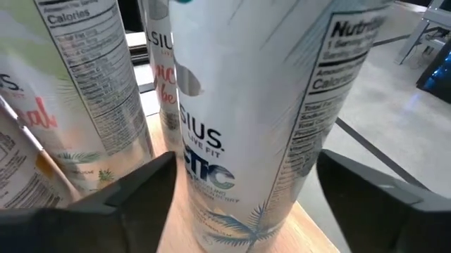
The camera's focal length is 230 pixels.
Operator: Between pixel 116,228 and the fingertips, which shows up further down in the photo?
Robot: pixel 116,228
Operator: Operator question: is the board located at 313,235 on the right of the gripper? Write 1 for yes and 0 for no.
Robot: 1
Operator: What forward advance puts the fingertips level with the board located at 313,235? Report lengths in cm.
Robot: 1.6 centimeters
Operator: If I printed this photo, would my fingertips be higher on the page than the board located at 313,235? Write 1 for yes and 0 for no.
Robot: 1
